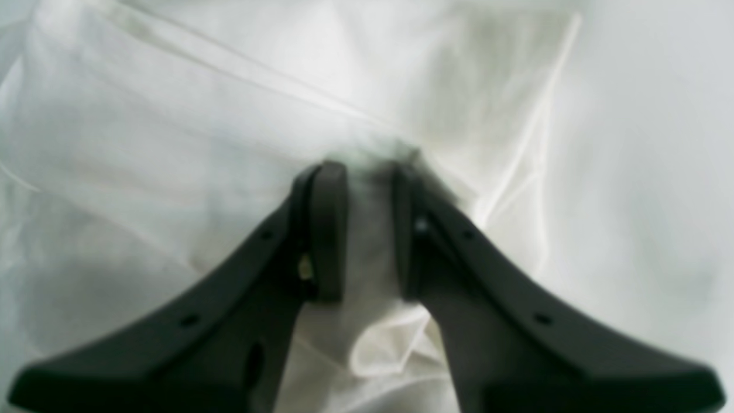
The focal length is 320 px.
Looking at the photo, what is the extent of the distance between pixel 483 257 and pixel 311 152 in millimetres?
75

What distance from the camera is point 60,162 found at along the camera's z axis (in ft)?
0.43

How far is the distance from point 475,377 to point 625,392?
0.114 ft

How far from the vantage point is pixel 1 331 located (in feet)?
0.48

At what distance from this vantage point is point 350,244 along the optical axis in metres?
0.11

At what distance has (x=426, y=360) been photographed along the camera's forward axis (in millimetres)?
105

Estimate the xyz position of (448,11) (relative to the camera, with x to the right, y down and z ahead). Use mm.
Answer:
(29, -70, 113)

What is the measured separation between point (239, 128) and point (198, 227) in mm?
43

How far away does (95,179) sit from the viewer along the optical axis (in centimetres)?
13.1

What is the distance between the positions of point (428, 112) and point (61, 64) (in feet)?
0.49

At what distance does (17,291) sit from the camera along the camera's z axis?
0.453ft

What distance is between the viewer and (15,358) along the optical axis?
0.14 meters

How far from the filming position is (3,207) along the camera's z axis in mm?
138

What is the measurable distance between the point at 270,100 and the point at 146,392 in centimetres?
10.2

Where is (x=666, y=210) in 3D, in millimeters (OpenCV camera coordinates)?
(97, 1, 101)

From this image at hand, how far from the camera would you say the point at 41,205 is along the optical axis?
0.14m

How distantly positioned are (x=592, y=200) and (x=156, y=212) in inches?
6.35

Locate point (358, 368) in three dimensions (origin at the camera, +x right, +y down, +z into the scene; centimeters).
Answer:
(-0.3, 5.3, 10.5)
